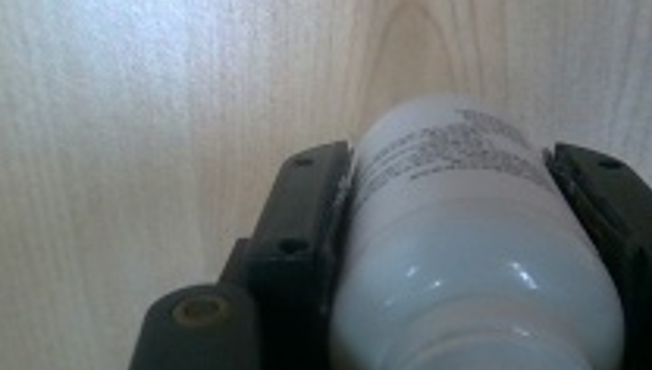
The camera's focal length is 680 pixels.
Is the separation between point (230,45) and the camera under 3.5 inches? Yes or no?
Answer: no
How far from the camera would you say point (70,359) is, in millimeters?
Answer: 176 millimeters
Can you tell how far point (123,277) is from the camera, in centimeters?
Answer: 16.6 centimeters
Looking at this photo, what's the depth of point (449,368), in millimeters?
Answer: 62 millimeters
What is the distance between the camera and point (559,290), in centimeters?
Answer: 6.9 centimeters
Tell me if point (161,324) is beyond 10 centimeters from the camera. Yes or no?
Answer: no
